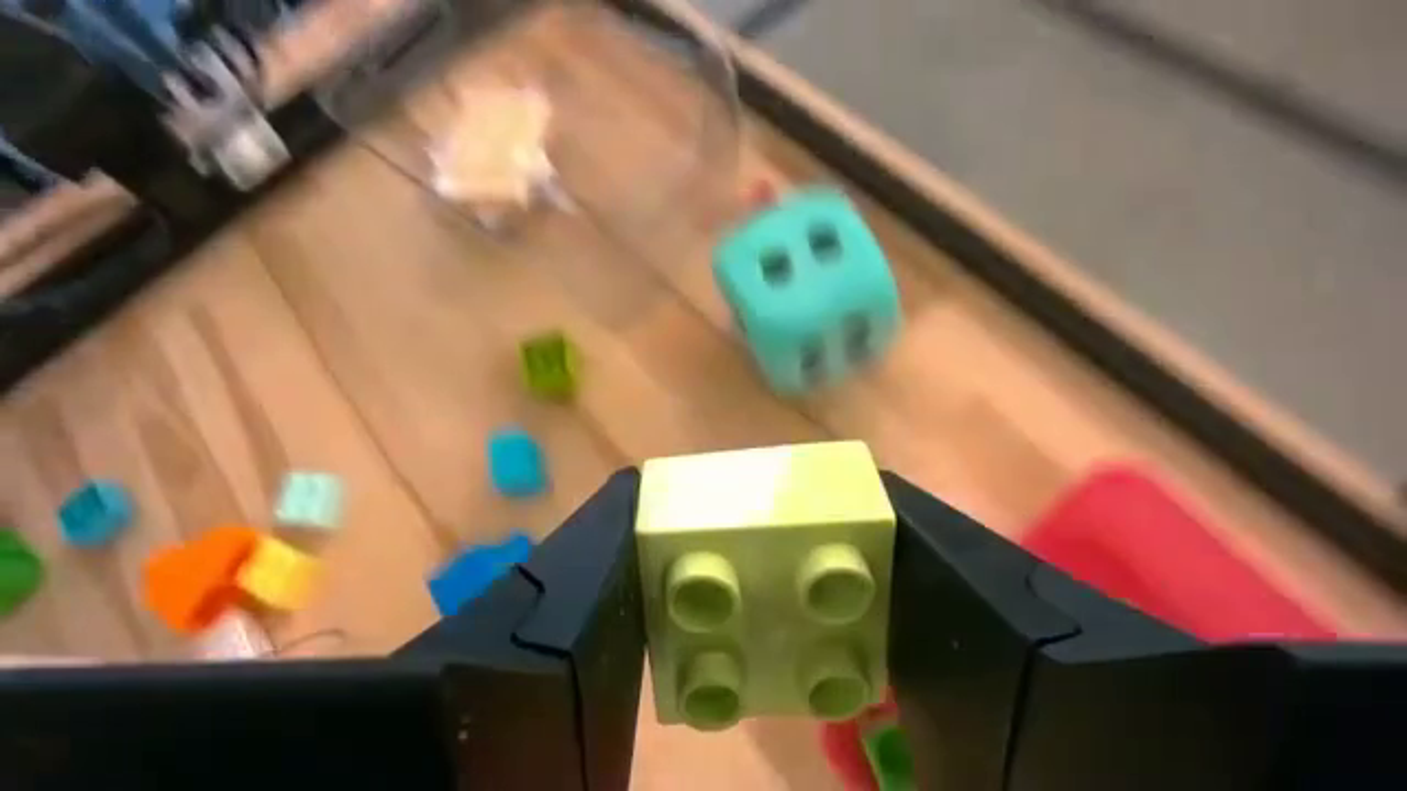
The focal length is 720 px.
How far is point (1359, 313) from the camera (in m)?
1.20
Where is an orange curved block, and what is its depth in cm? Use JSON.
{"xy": [192, 570], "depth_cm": 42.6}
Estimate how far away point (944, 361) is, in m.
0.42
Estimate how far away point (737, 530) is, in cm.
8.8
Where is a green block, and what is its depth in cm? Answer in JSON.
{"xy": [550, 352], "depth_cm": 44.7}
